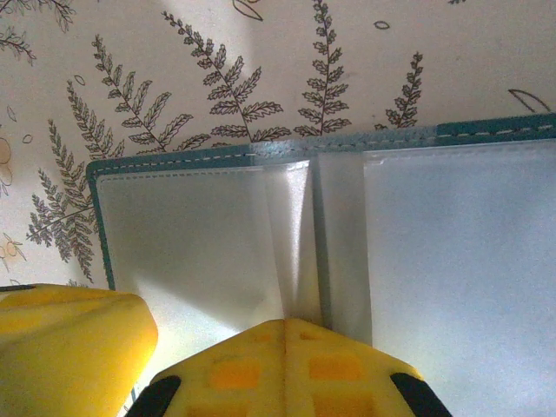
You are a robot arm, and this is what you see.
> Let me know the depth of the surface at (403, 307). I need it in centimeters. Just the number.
8.0
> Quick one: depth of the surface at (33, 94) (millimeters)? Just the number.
123
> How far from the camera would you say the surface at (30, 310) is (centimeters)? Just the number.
7.9
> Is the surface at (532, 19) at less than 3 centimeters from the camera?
no
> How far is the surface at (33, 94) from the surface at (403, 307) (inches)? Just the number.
5.6
